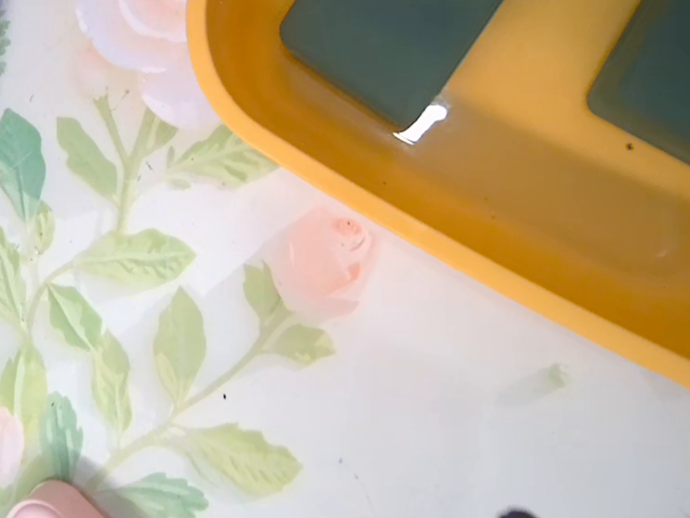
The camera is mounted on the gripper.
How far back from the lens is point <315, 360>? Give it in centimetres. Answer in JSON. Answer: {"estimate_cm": 29.8}
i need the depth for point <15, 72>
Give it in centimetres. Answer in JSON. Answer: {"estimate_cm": 28.2}
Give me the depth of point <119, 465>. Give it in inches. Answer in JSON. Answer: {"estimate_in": 11.9}
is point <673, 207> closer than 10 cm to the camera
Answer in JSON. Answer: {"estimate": false}
